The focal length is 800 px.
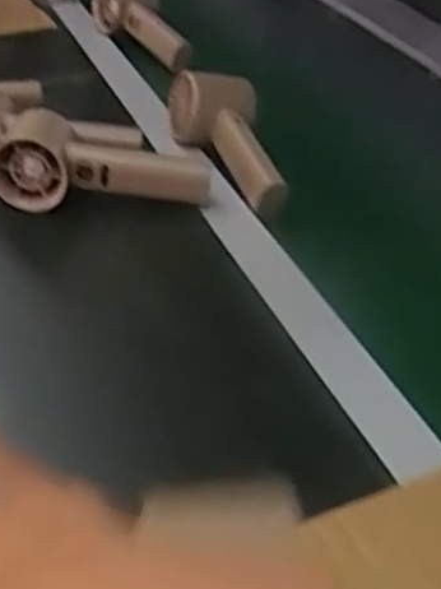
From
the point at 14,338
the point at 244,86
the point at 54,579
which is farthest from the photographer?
the point at 244,86

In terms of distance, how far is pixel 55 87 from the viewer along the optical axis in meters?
0.780

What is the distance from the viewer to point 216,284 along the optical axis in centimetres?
51.7

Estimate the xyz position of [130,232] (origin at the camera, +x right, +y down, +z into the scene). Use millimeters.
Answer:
(-64, -43, 568)

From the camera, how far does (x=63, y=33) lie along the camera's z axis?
90.9 centimetres

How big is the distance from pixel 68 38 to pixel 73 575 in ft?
2.572

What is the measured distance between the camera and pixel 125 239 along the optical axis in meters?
0.560

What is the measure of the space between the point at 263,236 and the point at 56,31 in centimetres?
46.9

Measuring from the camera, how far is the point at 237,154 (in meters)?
0.650

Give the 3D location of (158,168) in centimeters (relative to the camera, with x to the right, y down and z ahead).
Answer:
(-4.5, -8.9, 58.1)

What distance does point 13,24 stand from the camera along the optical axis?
3.128ft

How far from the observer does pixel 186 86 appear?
66.0 cm

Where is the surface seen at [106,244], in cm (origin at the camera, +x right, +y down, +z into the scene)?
(-8.0, -3.5, 55.9)

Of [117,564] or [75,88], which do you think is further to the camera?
[75,88]

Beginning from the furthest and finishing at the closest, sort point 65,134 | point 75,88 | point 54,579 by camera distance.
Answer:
point 75,88 → point 65,134 → point 54,579

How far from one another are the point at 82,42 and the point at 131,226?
1.413 ft

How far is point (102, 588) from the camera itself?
0.700ft

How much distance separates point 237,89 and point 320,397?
32.8cm

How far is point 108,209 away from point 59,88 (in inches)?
9.71

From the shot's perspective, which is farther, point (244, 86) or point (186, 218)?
point (244, 86)

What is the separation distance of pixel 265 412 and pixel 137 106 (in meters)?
0.455

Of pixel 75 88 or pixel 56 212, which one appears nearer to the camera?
pixel 56 212

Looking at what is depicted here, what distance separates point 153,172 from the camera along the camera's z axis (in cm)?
58.0
